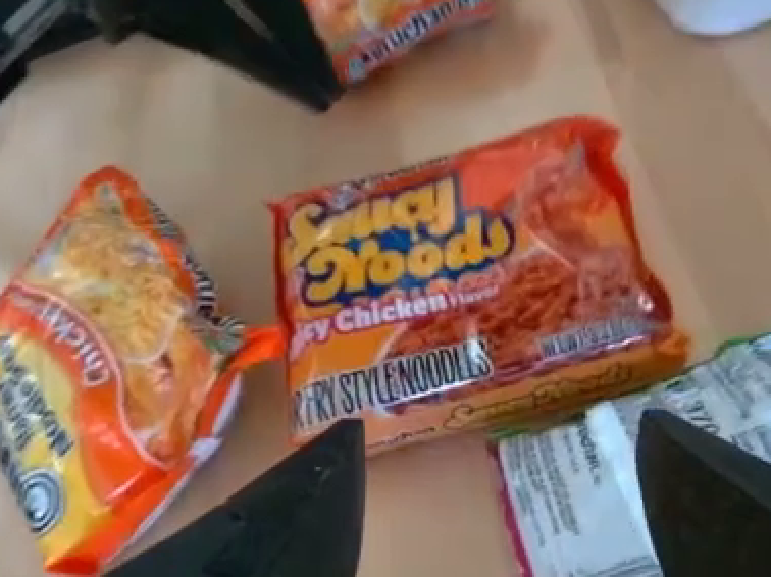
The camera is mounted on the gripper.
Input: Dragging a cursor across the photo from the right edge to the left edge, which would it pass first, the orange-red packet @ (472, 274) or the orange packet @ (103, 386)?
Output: The orange-red packet.
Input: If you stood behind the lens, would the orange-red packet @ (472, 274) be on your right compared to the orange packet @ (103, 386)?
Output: Yes.
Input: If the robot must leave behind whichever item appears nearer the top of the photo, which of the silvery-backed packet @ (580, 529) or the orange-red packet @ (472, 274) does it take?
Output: The silvery-backed packet.
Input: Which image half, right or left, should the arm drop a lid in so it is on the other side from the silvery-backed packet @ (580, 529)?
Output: Left.
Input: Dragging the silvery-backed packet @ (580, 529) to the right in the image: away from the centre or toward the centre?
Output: Away from the centre.
